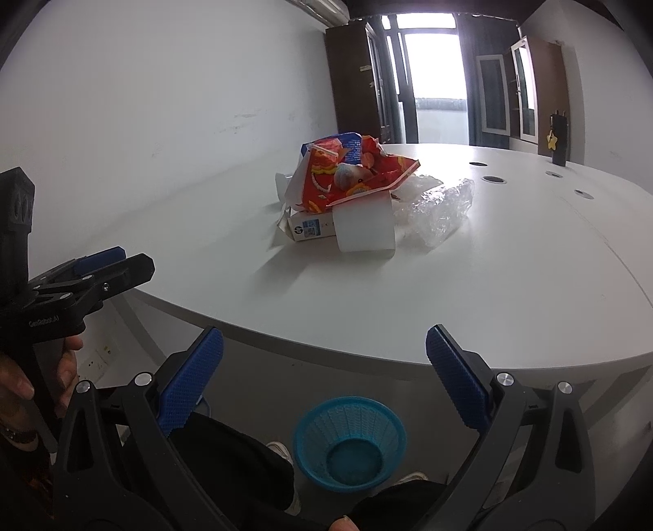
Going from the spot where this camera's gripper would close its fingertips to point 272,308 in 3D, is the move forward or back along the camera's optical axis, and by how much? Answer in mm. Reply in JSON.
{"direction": "forward", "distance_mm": 77}

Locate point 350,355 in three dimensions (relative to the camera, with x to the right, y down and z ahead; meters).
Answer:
(0.017, 0.063, 0.155)

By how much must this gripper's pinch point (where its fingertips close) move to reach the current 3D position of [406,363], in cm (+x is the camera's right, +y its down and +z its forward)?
(4.9, 2.8, 1.2)

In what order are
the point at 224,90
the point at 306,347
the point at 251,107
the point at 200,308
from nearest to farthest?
the point at 306,347 → the point at 200,308 → the point at 224,90 → the point at 251,107

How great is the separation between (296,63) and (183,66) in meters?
1.113

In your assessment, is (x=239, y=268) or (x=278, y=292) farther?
(x=239, y=268)

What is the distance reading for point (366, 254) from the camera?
10.18 inches

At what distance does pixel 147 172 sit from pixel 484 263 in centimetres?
102.7

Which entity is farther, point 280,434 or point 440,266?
point 280,434

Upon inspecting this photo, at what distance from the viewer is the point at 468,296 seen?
0.588 feet

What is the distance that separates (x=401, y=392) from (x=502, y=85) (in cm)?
335.0

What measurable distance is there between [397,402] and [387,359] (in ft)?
2.547

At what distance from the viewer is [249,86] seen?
3.727ft

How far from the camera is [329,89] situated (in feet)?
6.818

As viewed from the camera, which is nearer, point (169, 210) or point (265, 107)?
point (169, 210)

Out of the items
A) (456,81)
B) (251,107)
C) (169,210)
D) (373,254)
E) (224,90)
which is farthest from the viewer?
(456,81)

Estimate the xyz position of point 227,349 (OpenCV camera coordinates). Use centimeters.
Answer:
(-46.2, 42.5, 107.4)

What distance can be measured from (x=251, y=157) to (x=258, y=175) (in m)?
0.569

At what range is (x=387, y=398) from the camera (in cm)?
77.5

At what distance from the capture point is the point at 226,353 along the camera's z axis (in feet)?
3.450

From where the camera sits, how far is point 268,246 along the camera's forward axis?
310 millimetres

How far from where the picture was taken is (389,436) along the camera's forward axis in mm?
522

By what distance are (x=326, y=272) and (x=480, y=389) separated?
0.187 m

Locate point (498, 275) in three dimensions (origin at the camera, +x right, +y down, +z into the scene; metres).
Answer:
(0.161, 0.015, 0.193)

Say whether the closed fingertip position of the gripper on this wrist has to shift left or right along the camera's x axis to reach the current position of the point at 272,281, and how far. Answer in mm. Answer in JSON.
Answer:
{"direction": "left", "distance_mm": 52}

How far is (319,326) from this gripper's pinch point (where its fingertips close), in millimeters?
53

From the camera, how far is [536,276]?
0.178 meters
